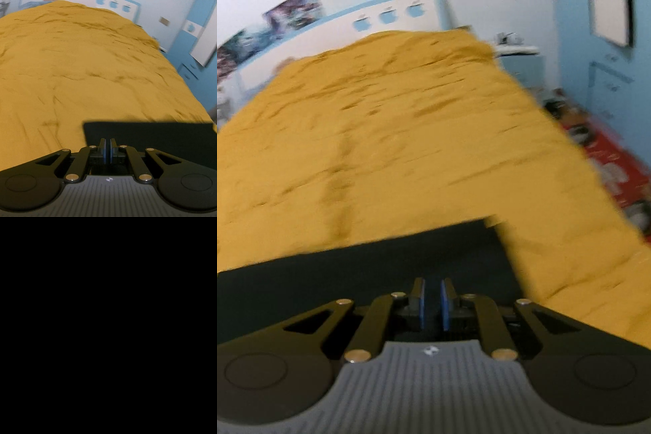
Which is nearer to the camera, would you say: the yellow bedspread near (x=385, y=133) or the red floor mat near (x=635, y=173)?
the yellow bedspread
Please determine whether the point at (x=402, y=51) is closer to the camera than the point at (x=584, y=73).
yes
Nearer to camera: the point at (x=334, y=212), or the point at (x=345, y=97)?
the point at (x=334, y=212)
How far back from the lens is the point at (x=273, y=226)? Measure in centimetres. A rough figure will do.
about 34 cm
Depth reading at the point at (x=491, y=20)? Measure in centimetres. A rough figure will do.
about 125 cm
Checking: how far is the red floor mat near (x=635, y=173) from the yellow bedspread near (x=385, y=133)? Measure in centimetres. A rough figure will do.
about 126 cm
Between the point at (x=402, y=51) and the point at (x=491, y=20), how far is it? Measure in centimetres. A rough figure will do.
about 88 cm
